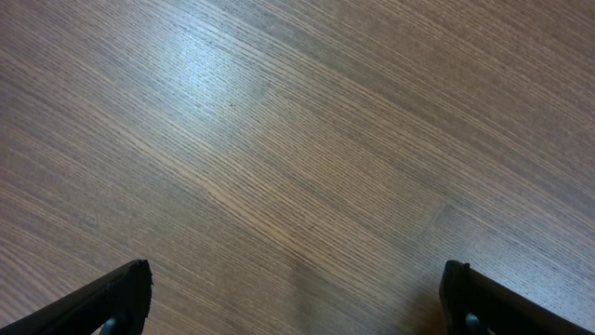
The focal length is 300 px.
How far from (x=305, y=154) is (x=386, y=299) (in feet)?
0.44

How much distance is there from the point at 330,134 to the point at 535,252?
0.620ft

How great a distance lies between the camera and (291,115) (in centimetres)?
23.4

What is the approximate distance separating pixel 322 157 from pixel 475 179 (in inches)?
4.80

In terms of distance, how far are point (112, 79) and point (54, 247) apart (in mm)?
142

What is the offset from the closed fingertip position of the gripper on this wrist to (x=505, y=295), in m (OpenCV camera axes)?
(0.049, -0.004, -0.026)

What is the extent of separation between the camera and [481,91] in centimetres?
23.3

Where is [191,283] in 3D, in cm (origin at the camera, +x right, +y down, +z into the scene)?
(-8.7, 9.2, 24.1)

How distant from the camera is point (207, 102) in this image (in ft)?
0.77

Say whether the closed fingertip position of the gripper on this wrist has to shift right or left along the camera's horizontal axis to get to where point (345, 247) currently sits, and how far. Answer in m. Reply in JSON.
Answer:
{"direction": "right", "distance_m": 0.038}

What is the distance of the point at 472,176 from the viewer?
0.24 metres

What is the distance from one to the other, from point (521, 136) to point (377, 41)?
0.13 m

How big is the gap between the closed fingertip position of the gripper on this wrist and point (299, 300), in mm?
162

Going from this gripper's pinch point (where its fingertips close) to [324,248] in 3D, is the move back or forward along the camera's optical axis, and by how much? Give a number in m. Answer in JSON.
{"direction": "forward", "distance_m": 0.143}

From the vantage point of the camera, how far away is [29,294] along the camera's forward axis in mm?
242

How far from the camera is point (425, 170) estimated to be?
23.6cm

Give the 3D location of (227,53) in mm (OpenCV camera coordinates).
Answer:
(-55, -89, 233)

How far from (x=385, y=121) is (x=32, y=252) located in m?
0.30

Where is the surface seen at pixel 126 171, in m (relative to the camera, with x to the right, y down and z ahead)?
(-0.136, 0.003, 0.237)

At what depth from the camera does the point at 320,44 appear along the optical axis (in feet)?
0.76

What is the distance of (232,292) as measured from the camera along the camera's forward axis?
24.1 cm

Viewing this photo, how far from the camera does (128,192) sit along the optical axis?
0.780 ft
